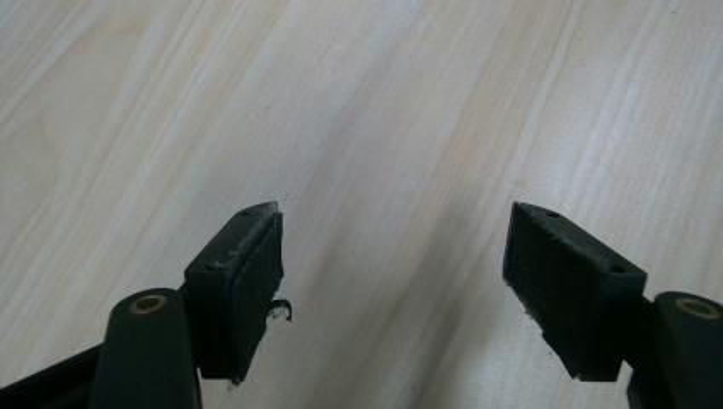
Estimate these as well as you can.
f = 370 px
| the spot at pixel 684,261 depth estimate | 12.5 centimeters |
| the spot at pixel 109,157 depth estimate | 14.1 centimeters |
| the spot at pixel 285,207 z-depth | 13.4 centimeters |
